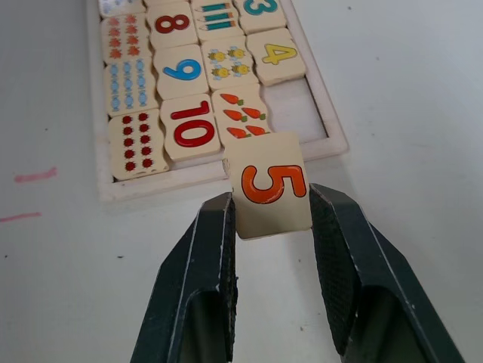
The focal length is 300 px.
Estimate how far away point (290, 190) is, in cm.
9.9
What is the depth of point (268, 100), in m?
0.165
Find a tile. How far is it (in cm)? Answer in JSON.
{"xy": [264, 165], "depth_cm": 10.2}
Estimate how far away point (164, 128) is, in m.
0.156
